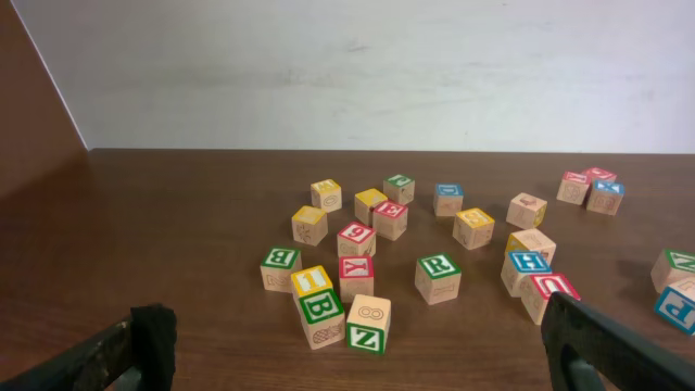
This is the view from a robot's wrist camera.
Query: Tell me if the point at (419,165) is nearer to the camera than 300 millimetres. Write 1 for yes and 0 for no.
Result: 0
Query: How far would I have to move to get from the point at (413,227) to the point at (419,165) in a straight line? A rough figure will do.
Result: 172 millimetres
Query: what depth is the point at (72,199) at
A rough figure will do.
Result: 502 millimetres
Query: How much distance separates the camera from the point at (413,227)? A rough figure will do.
Result: 422 millimetres
Query: Is the point at (523,232) farther from the camera than the point at (517,41), or is it the other way around?
Result: the point at (517,41)
Query: Which is farther from the spot the photo was taken from, the point at (273,20) or the point at (505,369)?
Result: the point at (273,20)
